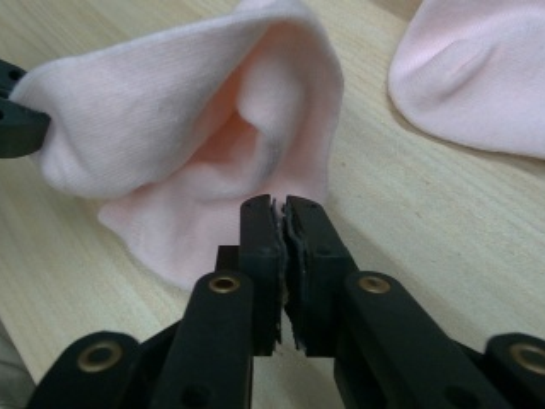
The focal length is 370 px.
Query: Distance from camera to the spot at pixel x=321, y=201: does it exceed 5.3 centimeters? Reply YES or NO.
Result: YES.
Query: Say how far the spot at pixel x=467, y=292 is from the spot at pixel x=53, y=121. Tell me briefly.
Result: Somewhere around 12.1 centimeters.
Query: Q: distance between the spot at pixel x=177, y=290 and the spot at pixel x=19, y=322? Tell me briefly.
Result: Roughly 5.8 centimeters.
